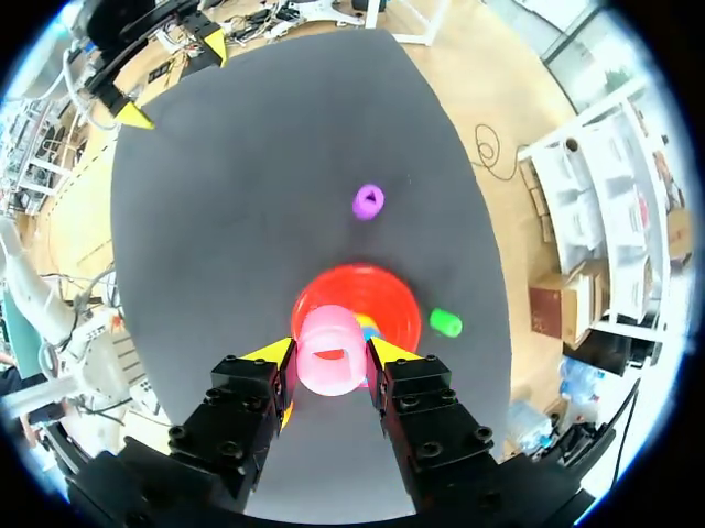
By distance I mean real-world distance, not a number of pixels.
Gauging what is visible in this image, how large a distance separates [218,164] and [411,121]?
311 millimetres

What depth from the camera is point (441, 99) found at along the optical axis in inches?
42.44

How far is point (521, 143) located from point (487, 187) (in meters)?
0.559

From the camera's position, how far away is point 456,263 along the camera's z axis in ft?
1.014

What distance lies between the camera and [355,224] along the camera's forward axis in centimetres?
31.0

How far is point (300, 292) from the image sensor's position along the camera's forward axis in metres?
0.309

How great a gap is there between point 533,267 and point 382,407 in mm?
1562

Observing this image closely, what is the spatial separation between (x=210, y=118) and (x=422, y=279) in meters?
0.439

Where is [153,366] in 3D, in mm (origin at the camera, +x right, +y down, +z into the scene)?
(-363, 215, 308)

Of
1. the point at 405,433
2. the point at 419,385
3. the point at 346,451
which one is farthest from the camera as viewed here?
the point at 346,451

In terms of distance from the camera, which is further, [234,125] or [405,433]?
[234,125]

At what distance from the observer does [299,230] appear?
310mm

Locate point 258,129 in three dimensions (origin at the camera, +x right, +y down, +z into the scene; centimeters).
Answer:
(-12.7, -20.1, 31.1)

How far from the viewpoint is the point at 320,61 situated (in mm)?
311

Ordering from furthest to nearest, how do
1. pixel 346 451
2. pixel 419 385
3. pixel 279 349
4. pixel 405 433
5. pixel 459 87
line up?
pixel 459 87
pixel 346 451
pixel 279 349
pixel 419 385
pixel 405 433

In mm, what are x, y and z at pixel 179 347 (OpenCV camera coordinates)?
(-275, 154, 308)

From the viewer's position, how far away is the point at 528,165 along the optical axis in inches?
42.44

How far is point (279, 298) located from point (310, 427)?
226mm

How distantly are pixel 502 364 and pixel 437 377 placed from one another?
0.371m

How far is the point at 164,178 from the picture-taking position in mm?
309

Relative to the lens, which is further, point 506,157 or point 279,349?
point 506,157

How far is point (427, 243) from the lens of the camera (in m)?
0.309
